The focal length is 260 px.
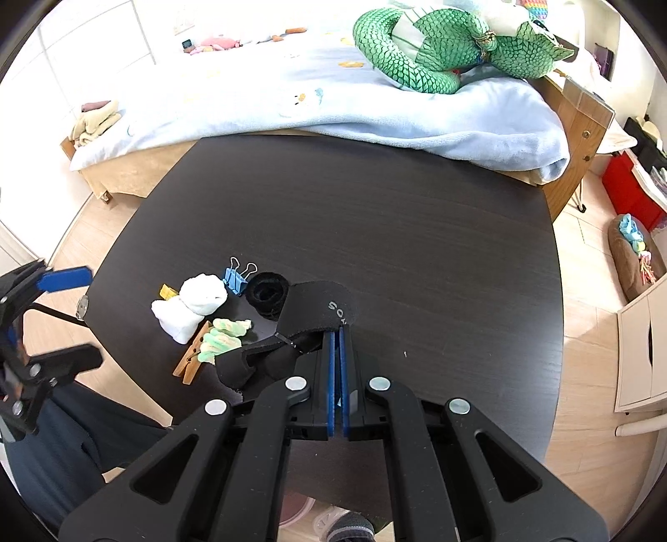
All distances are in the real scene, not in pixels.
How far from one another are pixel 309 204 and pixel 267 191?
0.205 feet

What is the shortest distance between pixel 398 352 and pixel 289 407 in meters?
0.132

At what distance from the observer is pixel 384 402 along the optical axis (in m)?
0.071

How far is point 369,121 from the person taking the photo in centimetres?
30.2

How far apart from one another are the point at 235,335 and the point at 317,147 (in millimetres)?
268

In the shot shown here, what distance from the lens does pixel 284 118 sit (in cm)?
34.3

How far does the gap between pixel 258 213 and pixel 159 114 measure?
50.2 cm

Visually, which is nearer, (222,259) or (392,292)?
(392,292)

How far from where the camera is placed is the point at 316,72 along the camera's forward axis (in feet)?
1.500

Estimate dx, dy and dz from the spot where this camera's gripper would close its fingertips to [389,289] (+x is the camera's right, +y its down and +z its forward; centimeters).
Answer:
(4.6, -2.0, 8.2)

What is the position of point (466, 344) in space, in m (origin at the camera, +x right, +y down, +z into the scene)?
(0.106, 0.059, 0.179)

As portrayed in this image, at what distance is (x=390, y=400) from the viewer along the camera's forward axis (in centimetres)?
6.9

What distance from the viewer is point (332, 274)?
225 mm

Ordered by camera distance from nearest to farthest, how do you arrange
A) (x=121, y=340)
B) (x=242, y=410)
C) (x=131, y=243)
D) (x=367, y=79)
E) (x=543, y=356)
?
(x=242, y=410) → (x=543, y=356) → (x=121, y=340) → (x=131, y=243) → (x=367, y=79)

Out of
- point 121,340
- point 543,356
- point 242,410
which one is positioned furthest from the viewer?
point 121,340

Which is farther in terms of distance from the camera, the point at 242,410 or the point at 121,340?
the point at 121,340

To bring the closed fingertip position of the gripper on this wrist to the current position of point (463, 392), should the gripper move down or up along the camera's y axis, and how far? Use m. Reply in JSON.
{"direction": "down", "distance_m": 0.056}

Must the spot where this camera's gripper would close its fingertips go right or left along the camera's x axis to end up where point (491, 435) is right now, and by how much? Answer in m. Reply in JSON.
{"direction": "right", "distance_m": 0.043}

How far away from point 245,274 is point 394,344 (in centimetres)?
14.9

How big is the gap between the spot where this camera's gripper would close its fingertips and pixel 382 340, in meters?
0.073

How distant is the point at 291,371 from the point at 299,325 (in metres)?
0.022

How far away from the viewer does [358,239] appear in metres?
0.241

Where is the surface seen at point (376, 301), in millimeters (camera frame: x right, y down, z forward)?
(36, 25, 208)

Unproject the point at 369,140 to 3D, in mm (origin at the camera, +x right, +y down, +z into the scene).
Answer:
(50, -177, 317)

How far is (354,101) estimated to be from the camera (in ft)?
1.005

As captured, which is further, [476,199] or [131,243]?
[131,243]

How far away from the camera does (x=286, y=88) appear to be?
36.8 centimetres
